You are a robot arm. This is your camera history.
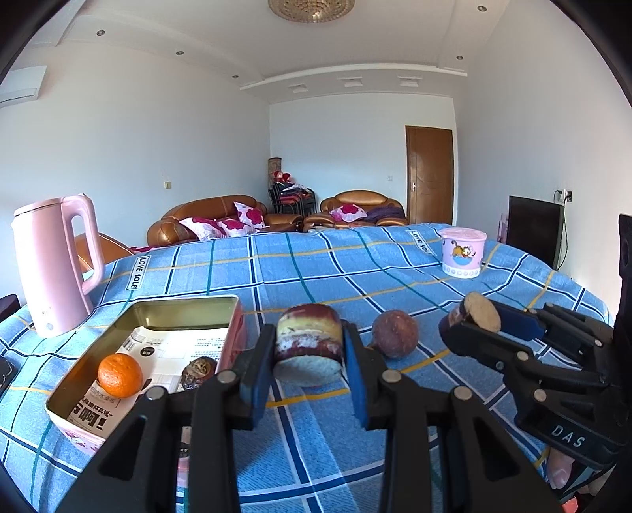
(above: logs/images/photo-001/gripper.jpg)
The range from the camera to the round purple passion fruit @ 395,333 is 20 cm.
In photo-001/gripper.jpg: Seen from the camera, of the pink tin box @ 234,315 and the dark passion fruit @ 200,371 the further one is the pink tin box.
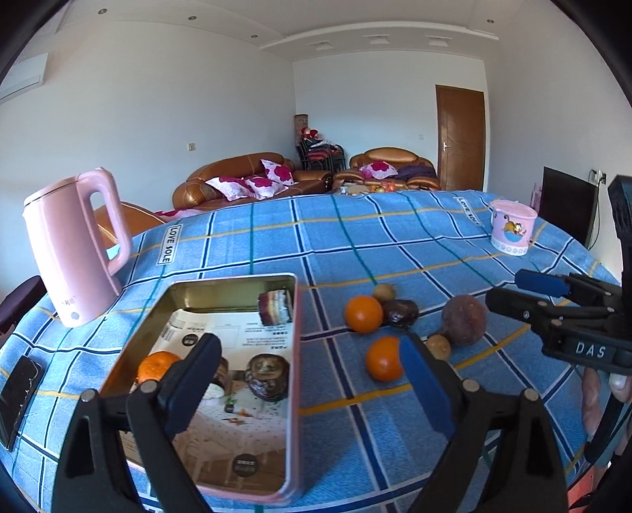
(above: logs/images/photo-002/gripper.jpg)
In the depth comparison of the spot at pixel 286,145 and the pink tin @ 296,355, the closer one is the pink tin @ 296,355.
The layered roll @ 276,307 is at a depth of 22 cm.
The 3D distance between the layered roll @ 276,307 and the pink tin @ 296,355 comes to 7 cm.
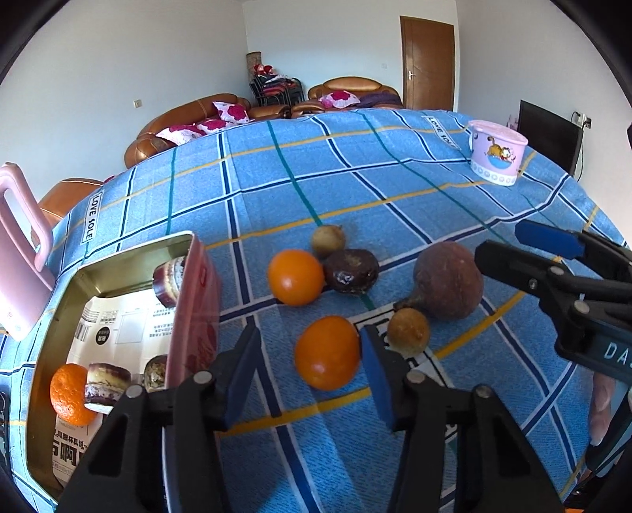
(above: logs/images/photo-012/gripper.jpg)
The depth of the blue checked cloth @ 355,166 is 29 cm.
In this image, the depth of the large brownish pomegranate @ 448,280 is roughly 11 cm.
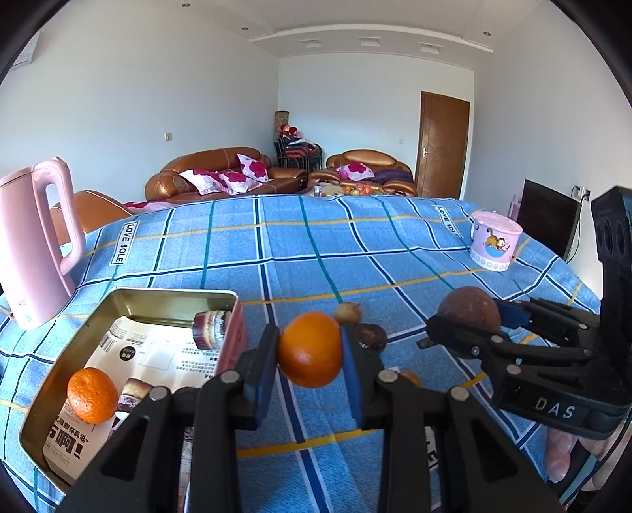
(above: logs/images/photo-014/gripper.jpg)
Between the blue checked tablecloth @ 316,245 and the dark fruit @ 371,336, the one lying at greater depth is the blue checked tablecloth.
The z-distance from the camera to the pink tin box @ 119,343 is 18 cm.
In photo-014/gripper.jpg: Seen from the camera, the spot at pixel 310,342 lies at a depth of 10 cm.
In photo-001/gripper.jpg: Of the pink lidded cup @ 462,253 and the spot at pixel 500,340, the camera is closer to the spot at pixel 500,340.
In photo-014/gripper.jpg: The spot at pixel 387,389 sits 7 cm from the camera.
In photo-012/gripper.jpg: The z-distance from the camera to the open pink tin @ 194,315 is 12 cm.
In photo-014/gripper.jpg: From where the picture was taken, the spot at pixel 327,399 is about 16 cm away.
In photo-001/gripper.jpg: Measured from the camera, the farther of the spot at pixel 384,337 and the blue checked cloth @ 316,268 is the blue checked cloth @ 316,268.
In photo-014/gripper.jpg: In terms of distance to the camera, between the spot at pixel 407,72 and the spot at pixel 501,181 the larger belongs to the spot at pixel 407,72.
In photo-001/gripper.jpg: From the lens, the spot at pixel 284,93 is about 348 cm away.
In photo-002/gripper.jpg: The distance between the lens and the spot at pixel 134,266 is 36 cm.
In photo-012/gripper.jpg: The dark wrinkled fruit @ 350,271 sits 15 cm from the camera.
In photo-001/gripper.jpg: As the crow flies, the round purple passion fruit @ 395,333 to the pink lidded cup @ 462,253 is 29 cm.
